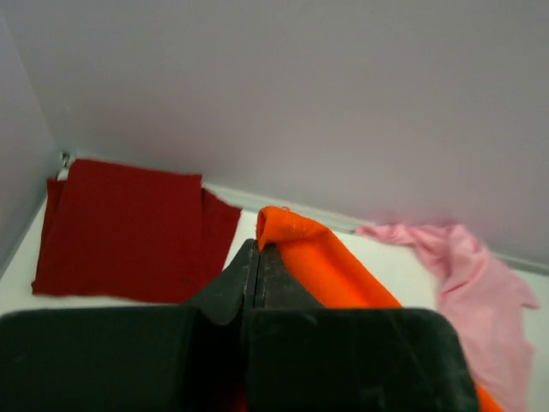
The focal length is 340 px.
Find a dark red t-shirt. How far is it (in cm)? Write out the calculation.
Position in the image: (129, 227)
Opposite edges: (44, 224), (228, 250)
Span in pixels = √((228 − 44)² + (250 − 224)²) = 186 px
True span ≈ 29.4 cm
Distance = focal length × true span / span in pixels = 340 × 29.4 / 186 = 53.7 cm
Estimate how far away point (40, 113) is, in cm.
51.0
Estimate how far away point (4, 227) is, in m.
0.496
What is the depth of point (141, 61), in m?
0.426
